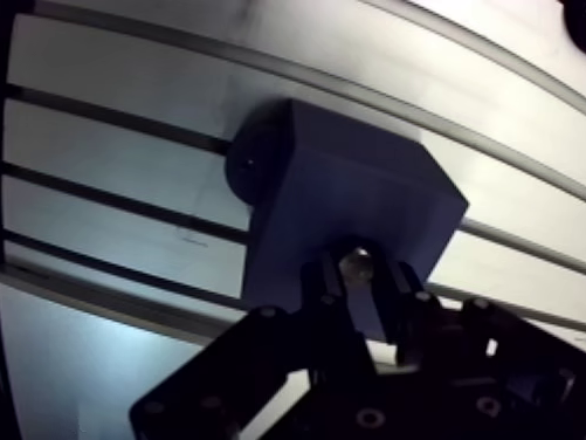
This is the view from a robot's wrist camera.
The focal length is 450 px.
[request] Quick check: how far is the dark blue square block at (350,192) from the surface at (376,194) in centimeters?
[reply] 1.0 centimeters
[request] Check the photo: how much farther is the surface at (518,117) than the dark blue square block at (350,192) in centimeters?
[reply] 5.9 centimeters
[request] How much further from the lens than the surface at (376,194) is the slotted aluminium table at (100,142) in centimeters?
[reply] 5.9 centimeters
